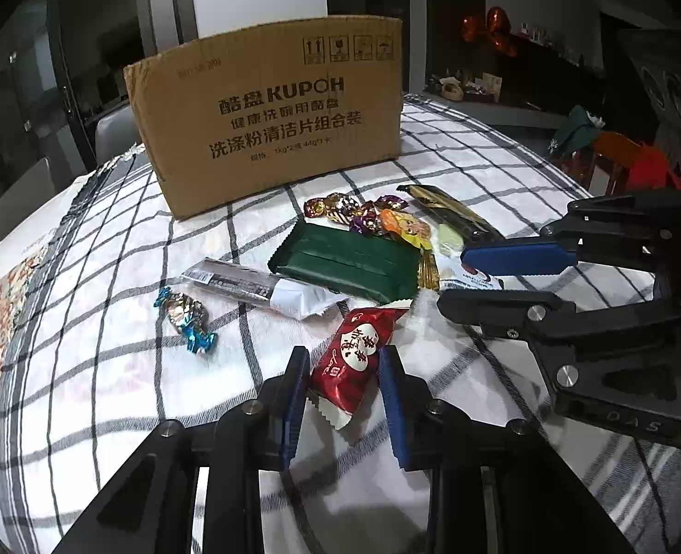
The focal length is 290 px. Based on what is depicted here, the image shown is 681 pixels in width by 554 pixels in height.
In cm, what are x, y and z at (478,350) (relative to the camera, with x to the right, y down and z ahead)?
(7.3, 3.9, 13.4)

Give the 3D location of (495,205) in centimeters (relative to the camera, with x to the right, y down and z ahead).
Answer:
(13.9, -6.5, 22.2)

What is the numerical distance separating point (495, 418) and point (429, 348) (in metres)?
0.051

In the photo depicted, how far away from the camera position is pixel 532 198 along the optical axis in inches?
9.06

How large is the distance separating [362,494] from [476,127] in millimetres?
467

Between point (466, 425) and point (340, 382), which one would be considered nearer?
point (466, 425)

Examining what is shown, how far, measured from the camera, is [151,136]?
0.531 ft

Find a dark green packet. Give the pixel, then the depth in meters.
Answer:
[347, 263], 0.166 meters

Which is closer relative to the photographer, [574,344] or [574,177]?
[574,344]

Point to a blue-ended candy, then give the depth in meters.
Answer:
(188, 317), 0.143 meters

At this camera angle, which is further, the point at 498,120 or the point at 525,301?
the point at 498,120

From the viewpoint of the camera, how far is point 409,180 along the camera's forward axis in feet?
0.819

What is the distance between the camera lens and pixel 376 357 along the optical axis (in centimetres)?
11.7

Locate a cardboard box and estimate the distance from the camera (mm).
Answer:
(273, 120), 200 mm

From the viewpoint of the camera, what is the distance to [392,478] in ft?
0.317

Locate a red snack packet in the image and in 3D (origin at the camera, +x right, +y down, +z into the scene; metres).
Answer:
(356, 360), at (0.007, 0.034, 0.111)

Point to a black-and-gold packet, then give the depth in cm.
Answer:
(449, 210), 18.3 cm

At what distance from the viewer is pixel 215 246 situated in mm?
202

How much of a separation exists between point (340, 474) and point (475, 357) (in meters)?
0.088

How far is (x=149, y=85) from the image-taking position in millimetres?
134

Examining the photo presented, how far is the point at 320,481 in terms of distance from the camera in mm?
98

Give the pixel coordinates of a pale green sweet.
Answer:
(449, 240)

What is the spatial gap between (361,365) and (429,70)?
2643 millimetres
